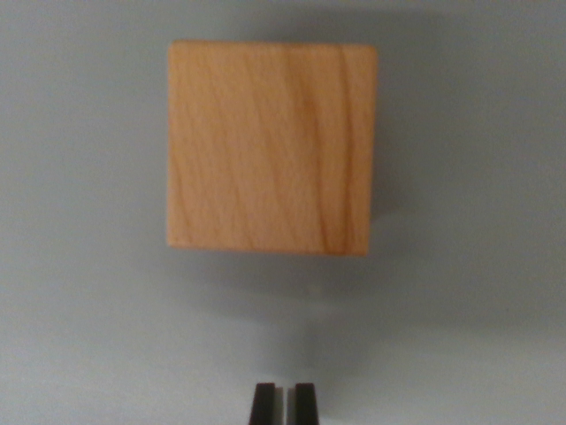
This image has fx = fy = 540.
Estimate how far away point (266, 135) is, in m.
0.11
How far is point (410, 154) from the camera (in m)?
0.15
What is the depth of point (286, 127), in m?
0.11
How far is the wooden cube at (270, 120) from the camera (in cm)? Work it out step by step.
Real size ≈ 4.3 cm
Opposite edges: (266, 251), (273, 44)
Apparent size = √((273 - 266)² + (251 - 44)²) = 207 px
Distance from the camera = focal length · real size / apparent size = 540 · 4.3 / 207 = 11.2 cm
